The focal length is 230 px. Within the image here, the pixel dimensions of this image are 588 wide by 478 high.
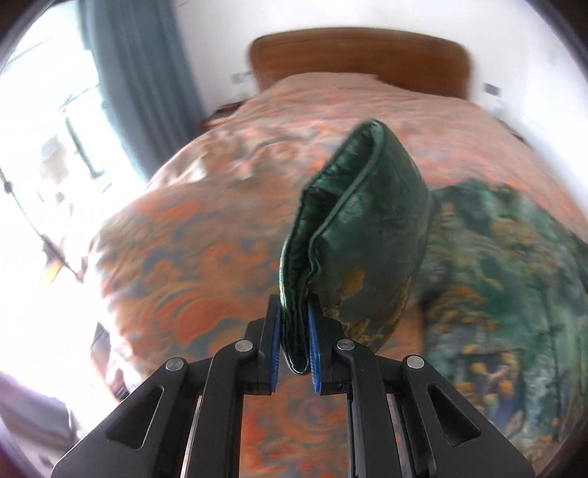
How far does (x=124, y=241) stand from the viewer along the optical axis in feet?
0.727

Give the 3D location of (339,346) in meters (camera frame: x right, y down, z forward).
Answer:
(0.016, 0.035, 0.072)

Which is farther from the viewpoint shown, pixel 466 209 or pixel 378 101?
pixel 378 101

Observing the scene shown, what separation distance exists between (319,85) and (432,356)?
146.3 centimetres

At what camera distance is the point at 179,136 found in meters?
1.509

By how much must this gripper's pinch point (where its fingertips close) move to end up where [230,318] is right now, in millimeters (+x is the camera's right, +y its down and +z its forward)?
(-71, 49, 113)

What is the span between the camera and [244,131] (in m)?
0.832

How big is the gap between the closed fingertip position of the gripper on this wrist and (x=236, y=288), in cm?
15.6

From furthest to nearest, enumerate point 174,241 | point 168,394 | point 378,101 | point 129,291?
point 378,101 > point 174,241 > point 129,291 > point 168,394

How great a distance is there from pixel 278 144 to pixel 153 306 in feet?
2.085

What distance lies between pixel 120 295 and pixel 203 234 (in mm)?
135

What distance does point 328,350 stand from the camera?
0.232 feet

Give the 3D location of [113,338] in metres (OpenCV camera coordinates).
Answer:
(-0.212, 0.109, 0.187)

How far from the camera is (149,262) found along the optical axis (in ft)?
0.715

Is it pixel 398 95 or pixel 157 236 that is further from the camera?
pixel 398 95

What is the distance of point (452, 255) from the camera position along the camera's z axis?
0.286 meters

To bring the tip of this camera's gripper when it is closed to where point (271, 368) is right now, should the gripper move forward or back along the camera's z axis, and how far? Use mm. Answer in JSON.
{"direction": "back", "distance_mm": 67}

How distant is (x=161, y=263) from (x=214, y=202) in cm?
13.5

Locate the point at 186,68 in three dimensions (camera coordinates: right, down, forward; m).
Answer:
(-0.917, -1.534, 1.329)

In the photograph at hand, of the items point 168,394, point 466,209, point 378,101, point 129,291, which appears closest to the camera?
point 168,394

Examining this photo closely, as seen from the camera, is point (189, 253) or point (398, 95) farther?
point (398, 95)

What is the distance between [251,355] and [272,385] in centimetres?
1.3

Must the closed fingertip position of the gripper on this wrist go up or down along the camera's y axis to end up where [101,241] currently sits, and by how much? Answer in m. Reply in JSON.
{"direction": "up", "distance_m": 0.040}

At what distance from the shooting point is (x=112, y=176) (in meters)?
1.245

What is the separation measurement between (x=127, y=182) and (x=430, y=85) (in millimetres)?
2444

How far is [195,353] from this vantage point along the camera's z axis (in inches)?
7.91

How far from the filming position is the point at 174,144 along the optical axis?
1.482 metres
